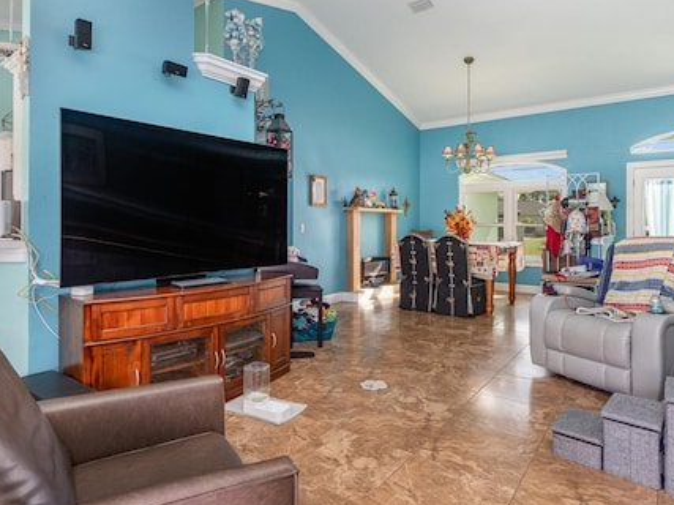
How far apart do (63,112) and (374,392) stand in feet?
8.33

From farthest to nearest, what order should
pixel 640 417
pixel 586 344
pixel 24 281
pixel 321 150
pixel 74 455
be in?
pixel 321 150, pixel 586 344, pixel 24 281, pixel 640 417, pixel 74 455

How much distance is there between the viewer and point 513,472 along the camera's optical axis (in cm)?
214

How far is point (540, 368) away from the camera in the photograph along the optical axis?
11.7ft

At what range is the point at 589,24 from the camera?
16.2 ft

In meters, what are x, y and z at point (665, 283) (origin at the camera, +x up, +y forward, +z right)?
(-0.22, 3.26, 2.40)

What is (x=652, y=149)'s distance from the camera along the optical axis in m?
6.33

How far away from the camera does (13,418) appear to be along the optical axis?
3.55 feet

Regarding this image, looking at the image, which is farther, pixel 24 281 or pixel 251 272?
pixel 251 272

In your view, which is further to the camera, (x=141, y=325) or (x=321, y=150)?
(x=321, y=150)

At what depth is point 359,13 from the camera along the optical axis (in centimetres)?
535

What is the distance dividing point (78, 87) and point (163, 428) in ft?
7.08

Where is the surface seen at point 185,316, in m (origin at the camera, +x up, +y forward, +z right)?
(-0.38, 2.73, -0.91)

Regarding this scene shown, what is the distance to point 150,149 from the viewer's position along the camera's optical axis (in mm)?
2712

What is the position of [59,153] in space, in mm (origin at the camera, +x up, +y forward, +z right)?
(581, 2592, -1620)

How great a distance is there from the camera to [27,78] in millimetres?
2481

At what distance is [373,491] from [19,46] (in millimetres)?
3049

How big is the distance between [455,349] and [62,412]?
3.32 meters

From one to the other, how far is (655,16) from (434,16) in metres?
2.32

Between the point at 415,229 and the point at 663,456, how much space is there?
657 cm

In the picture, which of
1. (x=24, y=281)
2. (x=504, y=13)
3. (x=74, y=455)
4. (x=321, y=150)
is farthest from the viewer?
(x=321, y=150)

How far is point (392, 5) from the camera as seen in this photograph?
16.5ft

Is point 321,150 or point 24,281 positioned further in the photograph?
point 321,150
